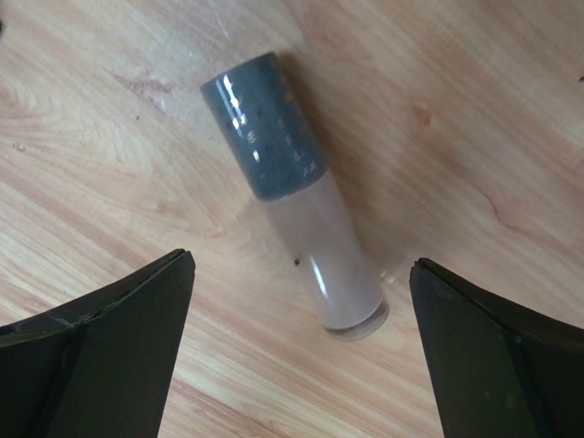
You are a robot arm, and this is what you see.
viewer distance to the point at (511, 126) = 5.9 inches
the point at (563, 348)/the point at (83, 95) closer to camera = The point at (563, 348)
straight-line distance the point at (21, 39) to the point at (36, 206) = 2.9 inches
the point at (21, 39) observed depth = 6.2 inches
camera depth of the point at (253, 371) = 8.6 inches
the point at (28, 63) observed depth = 6.4 inches
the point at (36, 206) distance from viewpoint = 7.4 inches
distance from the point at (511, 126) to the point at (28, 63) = 7.7 inches
